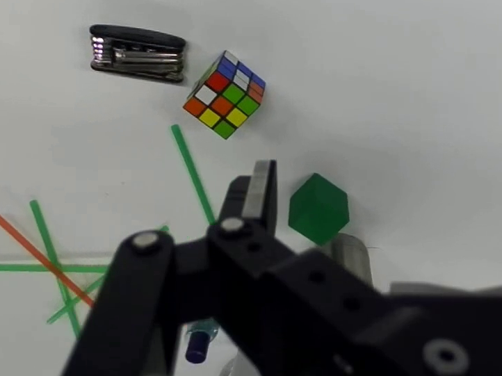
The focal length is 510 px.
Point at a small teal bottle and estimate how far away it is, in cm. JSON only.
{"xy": [202, 340], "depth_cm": 59.3}
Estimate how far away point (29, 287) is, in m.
0.680
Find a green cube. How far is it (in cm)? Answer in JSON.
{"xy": [320, 206], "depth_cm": 55.5}
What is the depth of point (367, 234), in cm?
63.2
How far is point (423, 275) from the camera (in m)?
0.658
